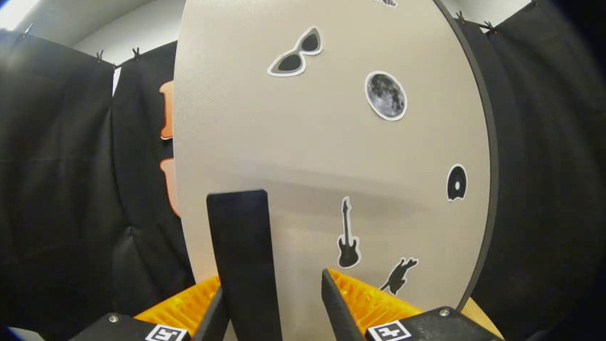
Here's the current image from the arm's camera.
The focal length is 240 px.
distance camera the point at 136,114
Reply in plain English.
Depth: 870 millimeters.
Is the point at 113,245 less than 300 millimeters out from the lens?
No
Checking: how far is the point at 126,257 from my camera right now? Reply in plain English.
Approximately 756 millimeters.
